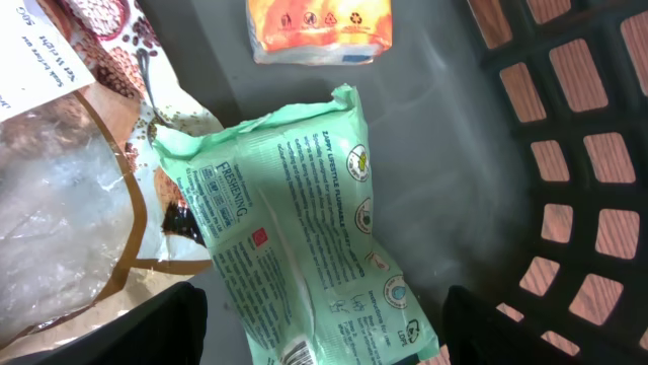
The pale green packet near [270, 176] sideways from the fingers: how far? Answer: Something like 0.018 m to the left.
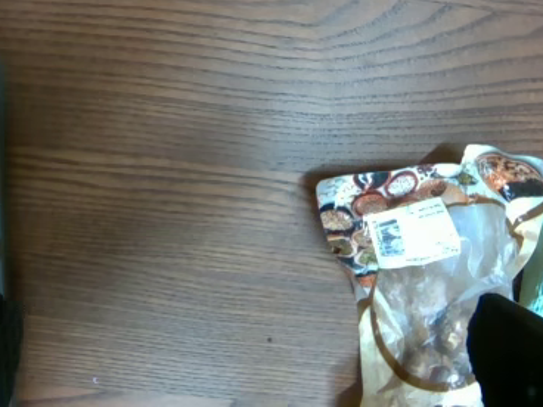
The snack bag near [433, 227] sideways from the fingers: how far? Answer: Something like 0.115 m to the right.
